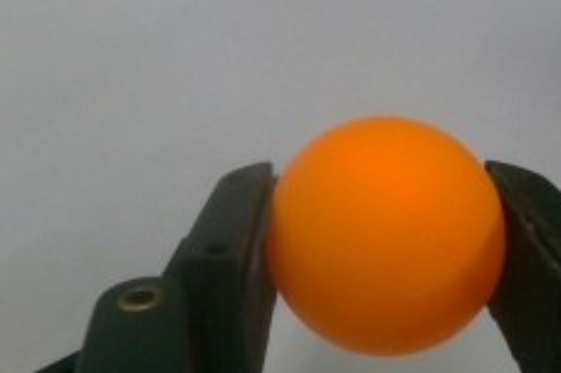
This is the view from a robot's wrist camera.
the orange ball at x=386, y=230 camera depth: 67 mm.
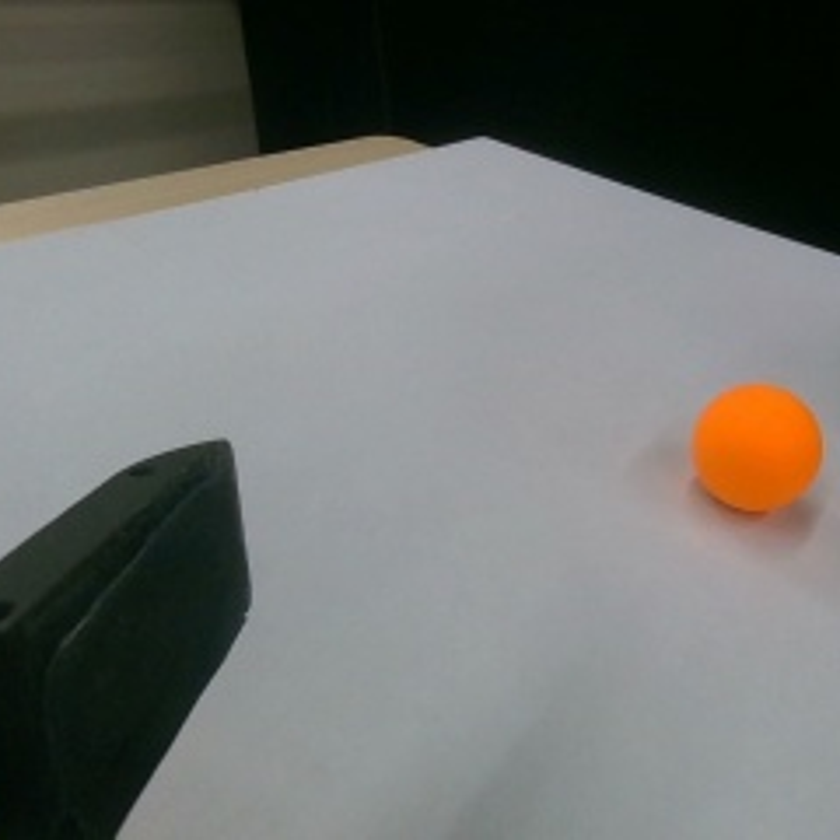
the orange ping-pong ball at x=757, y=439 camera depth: 225 mm.
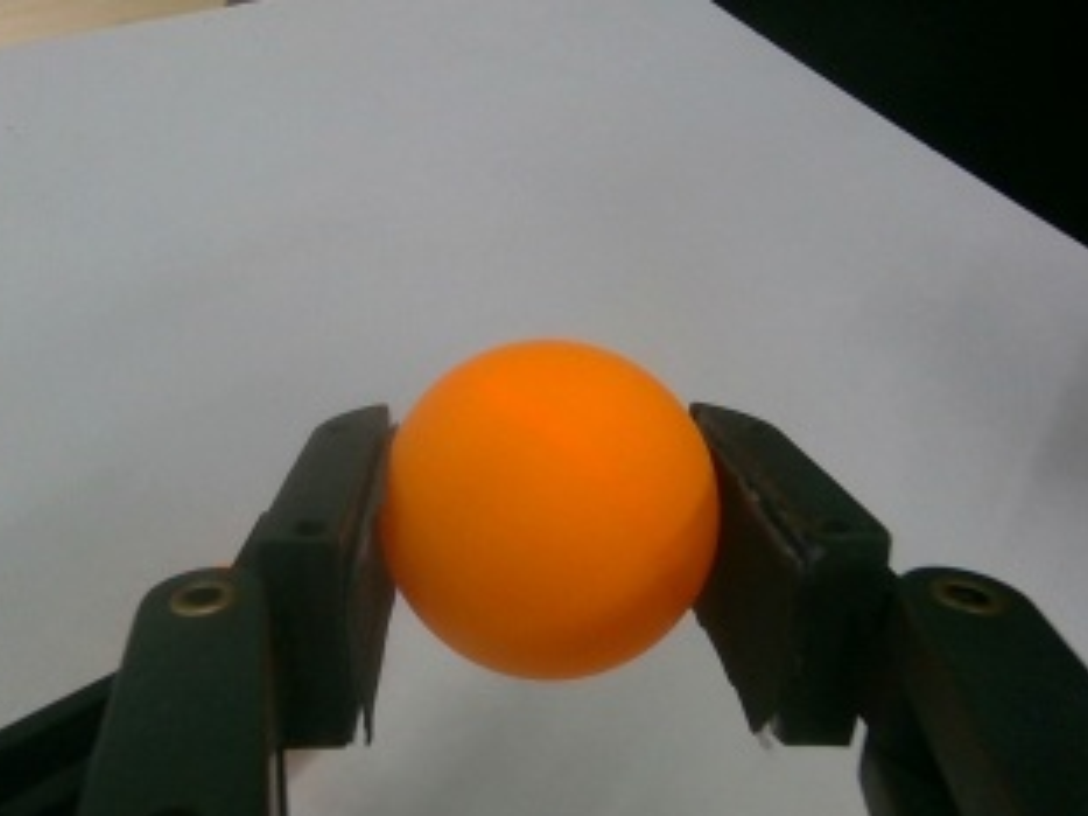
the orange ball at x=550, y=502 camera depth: 68 mm.
